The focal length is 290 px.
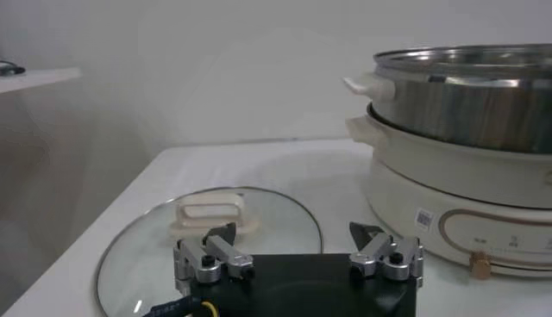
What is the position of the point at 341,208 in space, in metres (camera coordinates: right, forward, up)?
(0.101, 0.443, -0.070)

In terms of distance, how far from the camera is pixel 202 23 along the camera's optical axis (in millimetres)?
622

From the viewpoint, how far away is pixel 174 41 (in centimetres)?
63.7

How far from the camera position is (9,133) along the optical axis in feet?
2.40

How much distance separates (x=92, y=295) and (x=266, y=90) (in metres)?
0.52

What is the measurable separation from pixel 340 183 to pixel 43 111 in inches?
29.28

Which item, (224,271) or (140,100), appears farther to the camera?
(140,100)

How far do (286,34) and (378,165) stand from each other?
1.316ft

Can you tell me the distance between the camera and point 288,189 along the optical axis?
50.8cm

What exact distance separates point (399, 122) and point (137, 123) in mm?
633

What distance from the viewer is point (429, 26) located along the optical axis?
0.62 meters

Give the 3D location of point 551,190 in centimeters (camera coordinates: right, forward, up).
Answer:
(24.3, 24.9, -2.4)

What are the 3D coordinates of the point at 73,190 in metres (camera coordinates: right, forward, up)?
(-0.575, 0.801, -0.078)

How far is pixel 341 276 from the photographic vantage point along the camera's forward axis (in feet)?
0.50

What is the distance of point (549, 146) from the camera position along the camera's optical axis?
0.24m

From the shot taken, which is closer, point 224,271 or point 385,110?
point 224,271

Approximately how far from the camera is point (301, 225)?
0.40 metres

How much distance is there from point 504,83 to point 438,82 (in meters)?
0.05

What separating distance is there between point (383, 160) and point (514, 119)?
140mm

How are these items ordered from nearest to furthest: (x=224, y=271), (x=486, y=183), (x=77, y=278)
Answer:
1. (x=224, y=271)
2. (x=486, y=183)
3. (x=77, y=278)

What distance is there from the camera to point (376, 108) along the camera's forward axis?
361mm

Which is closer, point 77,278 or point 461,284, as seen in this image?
point 461,284

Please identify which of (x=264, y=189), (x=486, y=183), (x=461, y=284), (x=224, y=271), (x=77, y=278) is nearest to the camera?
(x=224, y=271)
